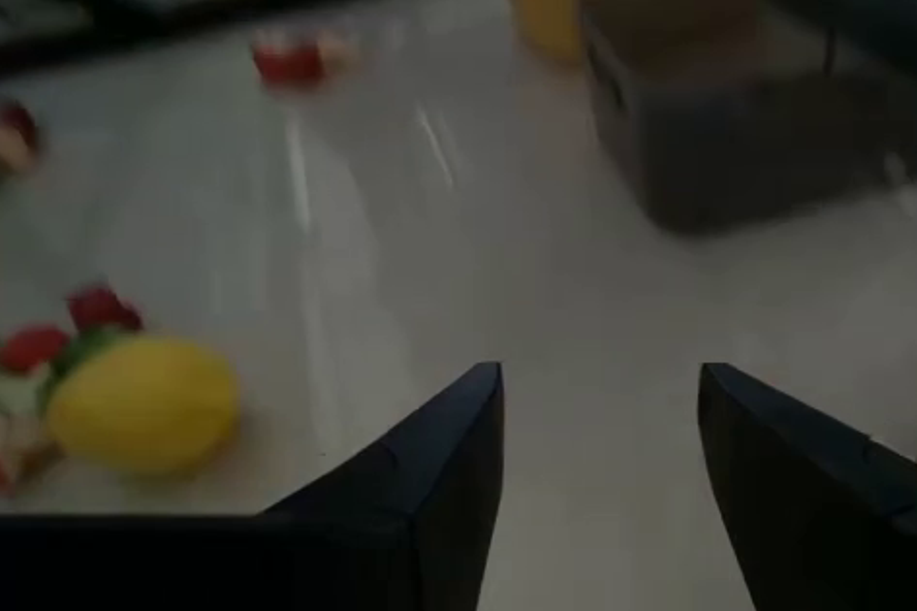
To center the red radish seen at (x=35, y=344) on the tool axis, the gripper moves 238 mm to the left and 67 mm down.
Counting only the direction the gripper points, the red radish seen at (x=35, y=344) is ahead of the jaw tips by 152 mm.
